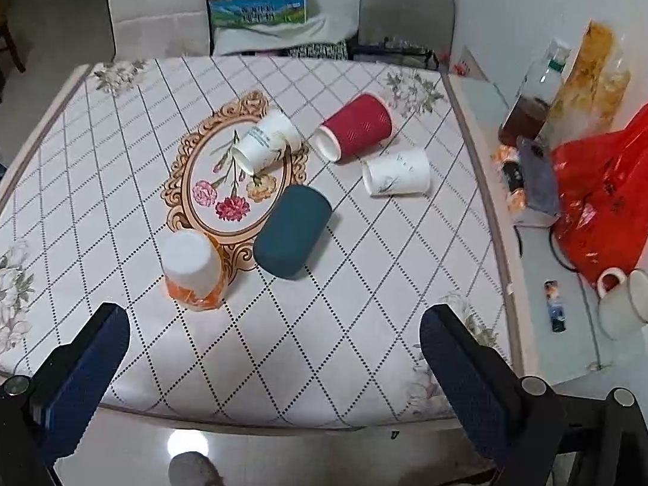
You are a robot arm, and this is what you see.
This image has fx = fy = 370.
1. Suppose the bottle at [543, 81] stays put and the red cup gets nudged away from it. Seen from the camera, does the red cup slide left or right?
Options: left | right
left
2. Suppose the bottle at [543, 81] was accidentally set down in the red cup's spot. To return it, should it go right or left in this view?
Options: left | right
right
